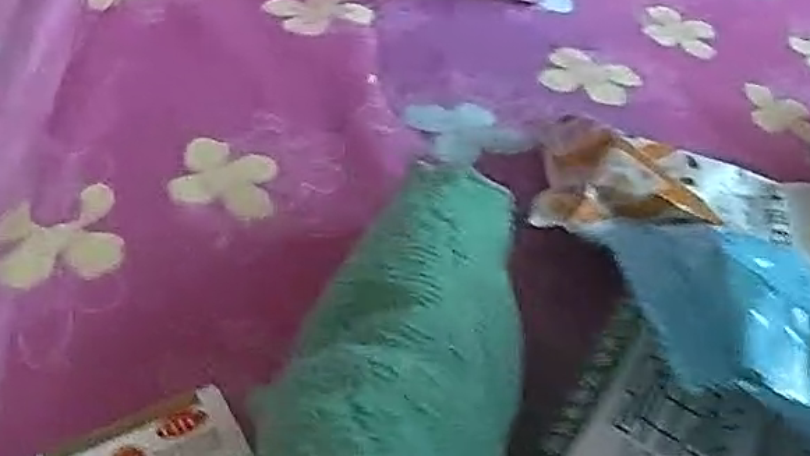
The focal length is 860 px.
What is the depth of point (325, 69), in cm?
32.2
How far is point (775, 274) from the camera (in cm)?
16.3
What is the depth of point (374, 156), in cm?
29.4
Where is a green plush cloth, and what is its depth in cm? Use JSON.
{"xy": [381, 438], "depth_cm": 16.7}
